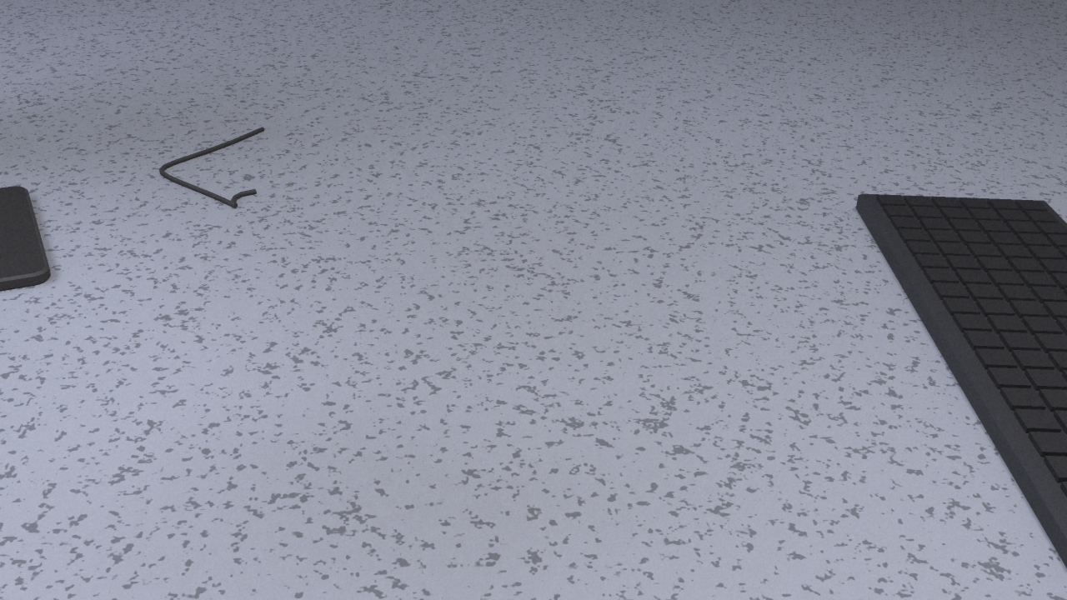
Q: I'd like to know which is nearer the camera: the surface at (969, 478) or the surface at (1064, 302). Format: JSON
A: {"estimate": "surface at (969, 478)"}
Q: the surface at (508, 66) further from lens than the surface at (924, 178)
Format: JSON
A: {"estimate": true}
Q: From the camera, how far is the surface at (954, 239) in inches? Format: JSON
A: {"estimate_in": 28.1}
